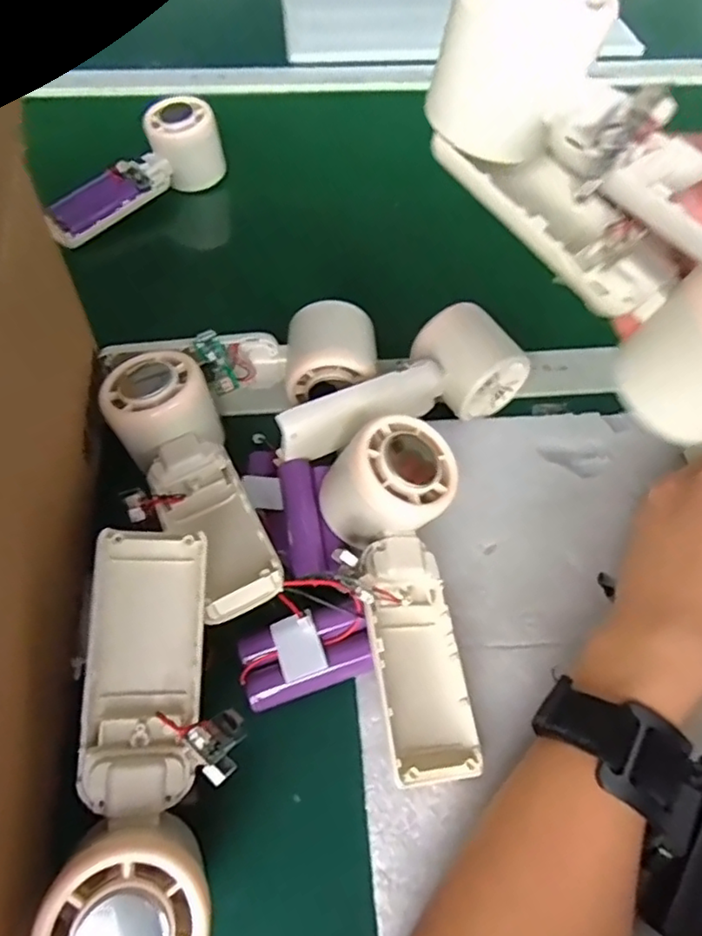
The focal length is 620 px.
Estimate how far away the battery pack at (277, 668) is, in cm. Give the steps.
Edge pixels: (240, 677), (366, 630)
Actual size ~ 6.4 cm
Size in the image = sqrt((366 - 240)**2 + (677 - 630)**2) = 134 px
Depth = focal length * actual size / size in the image = 620 * 6.4 / 134 = 29.6 cm
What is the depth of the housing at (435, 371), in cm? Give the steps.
Edge pixels: (283, 461), (498, 324)
Actual size ~ 15.1 cm
Size in the image = sqrt((498 - 283)**2 + (461 - 324)**2) = 255 px
Depth = focal length * actual size / size in the image = 620 * 15.1 / 255 = 36.7 cm
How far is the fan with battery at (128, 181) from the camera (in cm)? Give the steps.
Edge pixels: (45, 209), (219, 131)
Actual size ~ 15.9 cm
Size in the image = sqrt((219 - 45)**2 + (209 - 131)**2) = 191 px
Depth = focal length * actual size / size in the image = 620 * 15.9 / 191 = 51.6 cm
